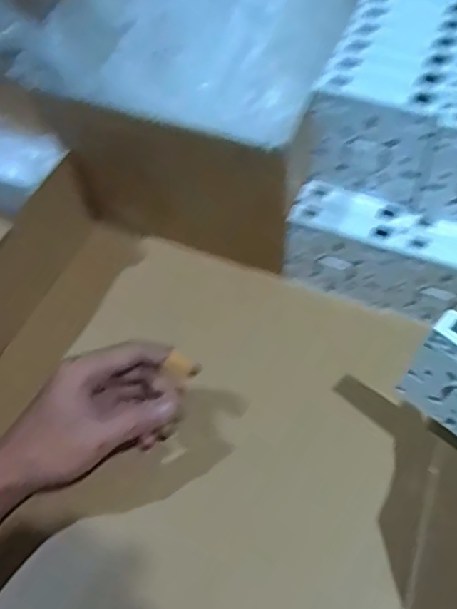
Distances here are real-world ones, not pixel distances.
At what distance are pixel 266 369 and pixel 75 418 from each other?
16.8 cm

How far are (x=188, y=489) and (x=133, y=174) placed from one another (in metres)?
0.275

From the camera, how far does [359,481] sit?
1.337 ft

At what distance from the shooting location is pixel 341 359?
0.472m

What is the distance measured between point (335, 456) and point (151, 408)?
14.8cm

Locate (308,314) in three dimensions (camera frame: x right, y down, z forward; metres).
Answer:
(0.074, 0.010, 0.504)

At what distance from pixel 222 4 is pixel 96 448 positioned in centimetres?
37.1

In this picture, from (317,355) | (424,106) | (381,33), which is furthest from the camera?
(317,355)

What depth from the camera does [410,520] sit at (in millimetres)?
391

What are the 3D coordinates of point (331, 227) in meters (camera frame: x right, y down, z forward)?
(0.082, -0.060, 0.436)

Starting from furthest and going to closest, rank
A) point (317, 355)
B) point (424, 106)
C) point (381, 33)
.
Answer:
point (317, 355) > point (381, 33) > point (424, 106)

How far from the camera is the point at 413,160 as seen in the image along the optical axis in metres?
0.399

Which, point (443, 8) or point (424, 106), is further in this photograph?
point (443, 8)

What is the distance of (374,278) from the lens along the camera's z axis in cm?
45.6

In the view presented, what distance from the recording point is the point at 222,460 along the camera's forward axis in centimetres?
42.7

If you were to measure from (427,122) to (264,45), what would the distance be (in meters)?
0.184

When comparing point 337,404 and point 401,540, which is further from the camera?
point 337,404

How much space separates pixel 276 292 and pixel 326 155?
0.142 meters

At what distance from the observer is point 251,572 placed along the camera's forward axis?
1.307 feet

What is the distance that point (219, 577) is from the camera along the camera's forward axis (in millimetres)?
398

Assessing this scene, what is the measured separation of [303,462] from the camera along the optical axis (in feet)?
1.373

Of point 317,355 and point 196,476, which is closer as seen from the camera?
point 196,476

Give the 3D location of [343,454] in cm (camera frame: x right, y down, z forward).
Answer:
(8.9, 11.6, 41.7)
